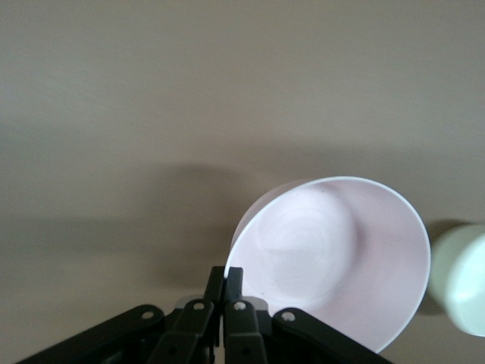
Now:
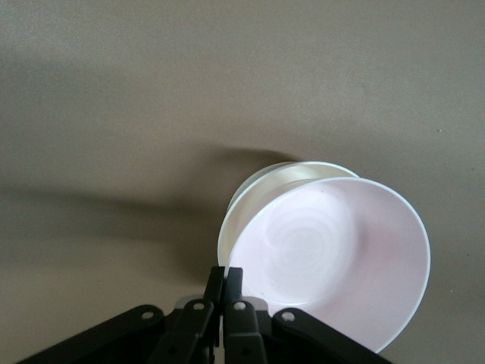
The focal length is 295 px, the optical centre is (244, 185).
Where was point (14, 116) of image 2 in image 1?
hidden
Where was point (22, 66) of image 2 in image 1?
hidden
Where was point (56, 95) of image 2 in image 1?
hidden
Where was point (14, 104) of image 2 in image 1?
hidden
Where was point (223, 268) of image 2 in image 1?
on the gripper
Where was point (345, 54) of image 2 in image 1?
out of view
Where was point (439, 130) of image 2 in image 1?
out of view
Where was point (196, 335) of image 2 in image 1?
on the gripper
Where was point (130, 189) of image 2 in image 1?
hidden
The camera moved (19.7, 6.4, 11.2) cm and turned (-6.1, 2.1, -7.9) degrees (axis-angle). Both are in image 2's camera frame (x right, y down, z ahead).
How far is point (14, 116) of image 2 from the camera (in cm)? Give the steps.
Same point in image 1: hidden, so can't triangulate
Depth by eye ≈ 18.6 cm
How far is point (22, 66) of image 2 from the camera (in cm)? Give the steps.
Same point in image 1: hidden, so can't triangulate
Depth by eye ≈ 17.9 cm
